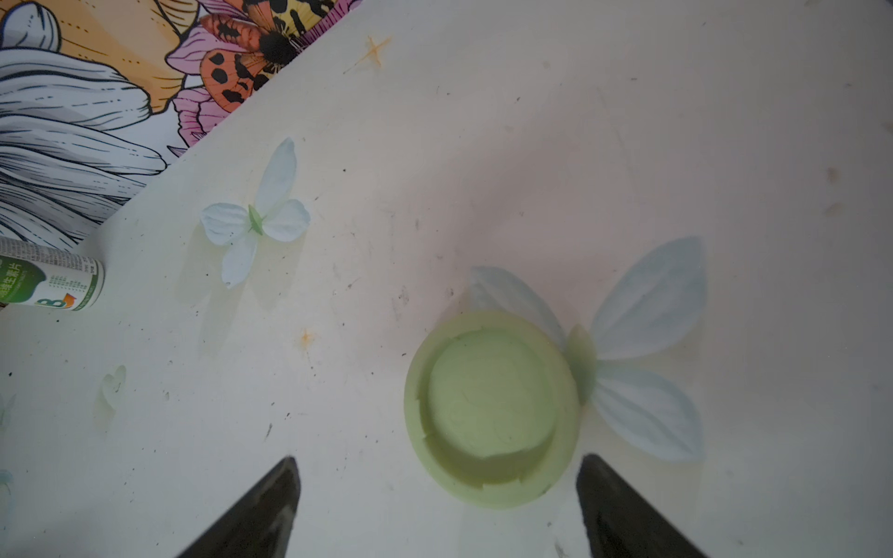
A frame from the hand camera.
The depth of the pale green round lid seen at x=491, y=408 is 150 mm.
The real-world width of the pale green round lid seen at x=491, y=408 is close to 80 mm.
